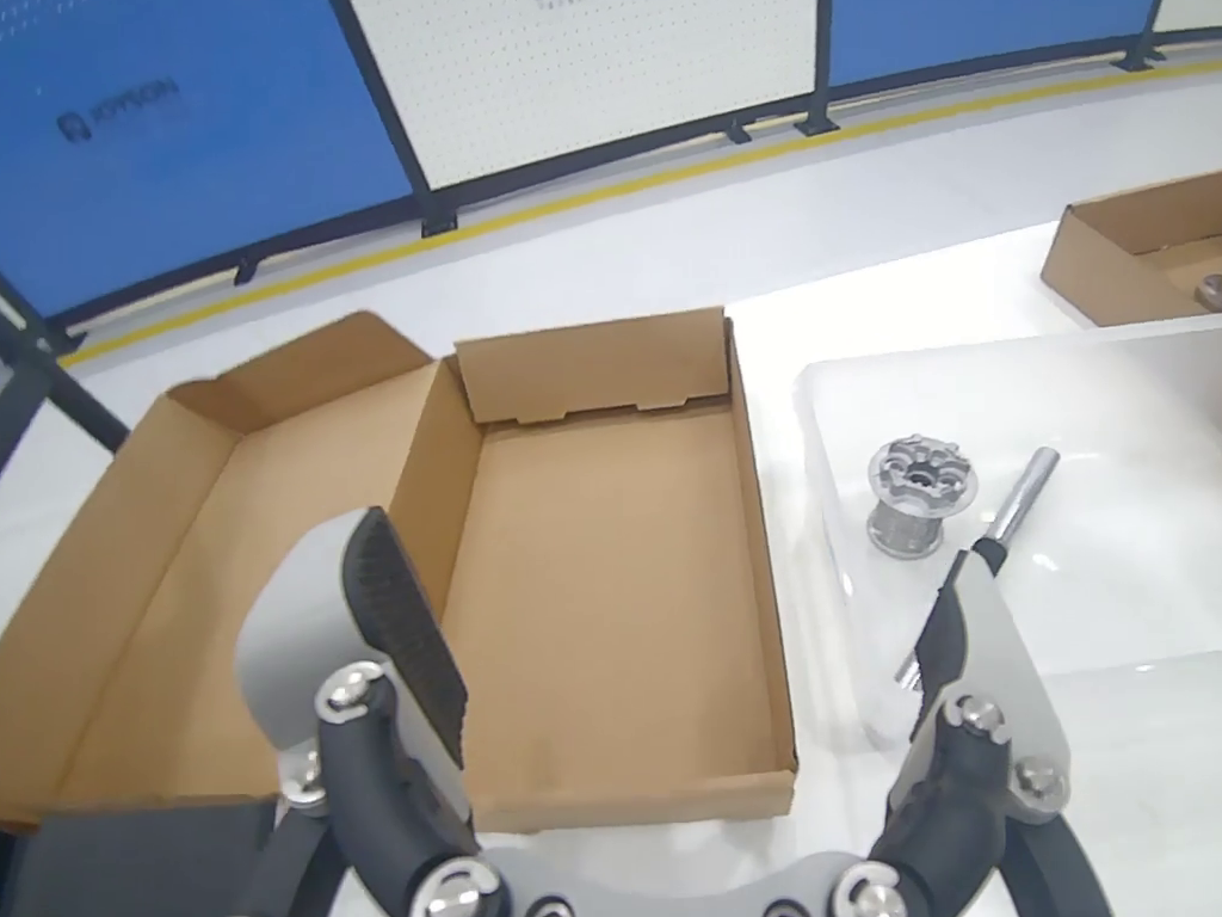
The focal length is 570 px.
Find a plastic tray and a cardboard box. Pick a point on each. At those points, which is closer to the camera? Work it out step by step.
Plastic tray: at (1202, 517), depth: about 32.8 cm
Cardboard box: at (592, 368), depth: about 41.8 cm
Compare the depths: 32.8 < 41.8
Closer to the camera: plastic tray
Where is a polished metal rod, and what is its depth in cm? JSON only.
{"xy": [1020, 493], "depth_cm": 34.5}
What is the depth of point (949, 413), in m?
0.351
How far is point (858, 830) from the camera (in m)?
0.268
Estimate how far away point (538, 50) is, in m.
1.461
